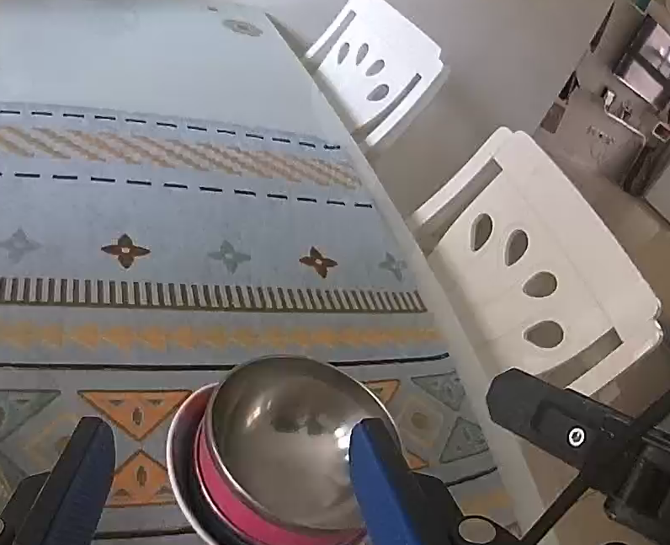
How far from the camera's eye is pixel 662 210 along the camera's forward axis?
4481 millimetres

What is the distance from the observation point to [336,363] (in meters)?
0.462

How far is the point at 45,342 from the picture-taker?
0.345 metres

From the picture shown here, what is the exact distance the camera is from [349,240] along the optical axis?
59.9 centimetres

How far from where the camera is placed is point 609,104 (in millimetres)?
3839

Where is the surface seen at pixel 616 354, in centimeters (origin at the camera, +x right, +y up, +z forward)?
(33.1, -8.7, 53.1)

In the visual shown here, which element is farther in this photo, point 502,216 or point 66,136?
point 502,216

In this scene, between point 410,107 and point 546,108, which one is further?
point 546,108

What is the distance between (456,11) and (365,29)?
48.9cm

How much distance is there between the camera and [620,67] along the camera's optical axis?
3.634 meters

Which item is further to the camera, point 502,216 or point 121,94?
point 502,216

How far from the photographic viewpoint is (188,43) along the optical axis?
823 mm

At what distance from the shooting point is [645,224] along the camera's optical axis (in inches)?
169.82

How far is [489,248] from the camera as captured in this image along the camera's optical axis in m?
0.695

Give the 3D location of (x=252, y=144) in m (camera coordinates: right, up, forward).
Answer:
(-0.105, 0.168, 0.659)

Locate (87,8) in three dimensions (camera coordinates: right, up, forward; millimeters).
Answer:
(-438, 510, 801)

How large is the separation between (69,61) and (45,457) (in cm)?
59.1

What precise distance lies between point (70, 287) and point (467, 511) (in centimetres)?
39.4

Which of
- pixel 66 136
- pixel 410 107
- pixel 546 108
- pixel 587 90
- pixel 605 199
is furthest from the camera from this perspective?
pixel 605 199

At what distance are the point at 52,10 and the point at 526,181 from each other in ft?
2.744

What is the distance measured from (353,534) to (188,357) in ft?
0.679

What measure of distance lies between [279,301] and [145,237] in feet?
0.463

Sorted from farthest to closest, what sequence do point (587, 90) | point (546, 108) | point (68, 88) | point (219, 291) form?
point (587, 90) → point (546, 108) → point (68, 88) → point (219, 291)
